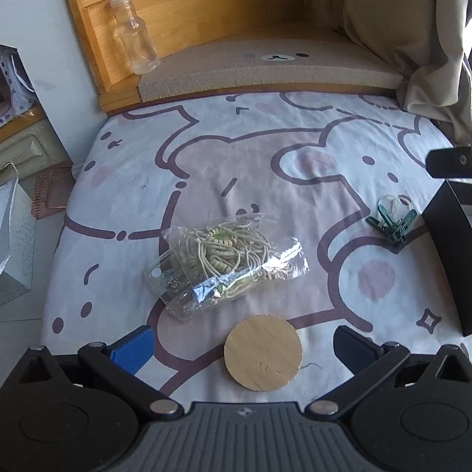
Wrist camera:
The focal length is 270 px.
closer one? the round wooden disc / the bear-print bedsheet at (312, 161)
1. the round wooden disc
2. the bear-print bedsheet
1. the round wooden disc

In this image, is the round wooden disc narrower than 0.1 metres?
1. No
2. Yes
2. Yes

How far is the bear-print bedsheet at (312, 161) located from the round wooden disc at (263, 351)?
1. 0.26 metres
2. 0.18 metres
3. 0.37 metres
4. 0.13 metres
1. 0.26 metres

